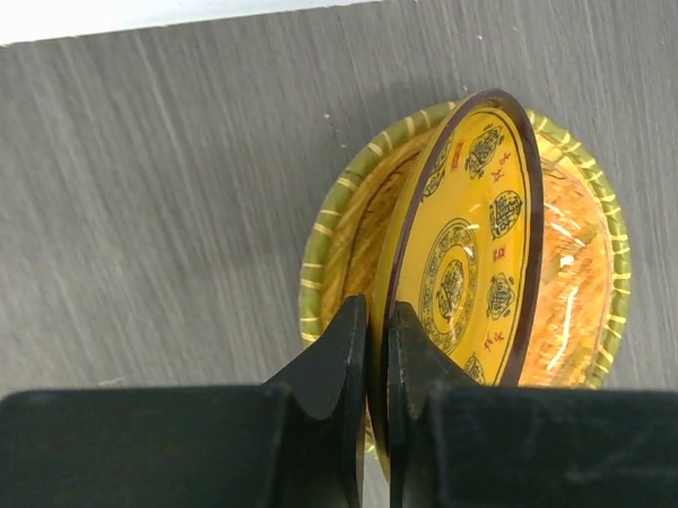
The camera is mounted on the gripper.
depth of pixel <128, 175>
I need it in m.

0.197 m

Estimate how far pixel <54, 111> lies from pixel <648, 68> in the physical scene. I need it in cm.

30.2 cm

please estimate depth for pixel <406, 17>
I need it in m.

0.225 m

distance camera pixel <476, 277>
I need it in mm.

187 mm

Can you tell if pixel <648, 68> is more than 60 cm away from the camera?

Nope

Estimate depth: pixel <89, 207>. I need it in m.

0.194 m

